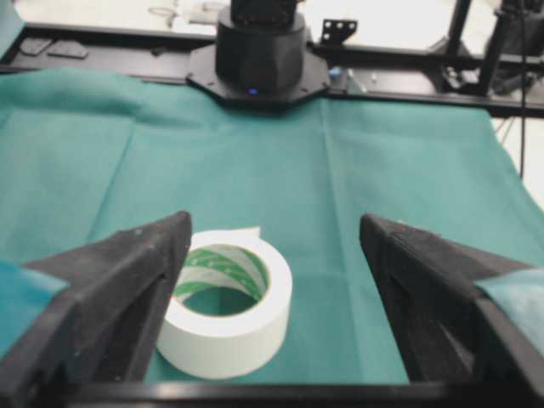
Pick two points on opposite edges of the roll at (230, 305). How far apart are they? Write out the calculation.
Actual size ~ 12.1 cm
Edge pixels: (208, 378), (253, 235)
Apparent size = sqrt((253 - 208)**2 + (378 - 235)**2) = 150 px
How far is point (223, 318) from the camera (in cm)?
39.2
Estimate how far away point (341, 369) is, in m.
0.432
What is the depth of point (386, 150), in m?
0.697
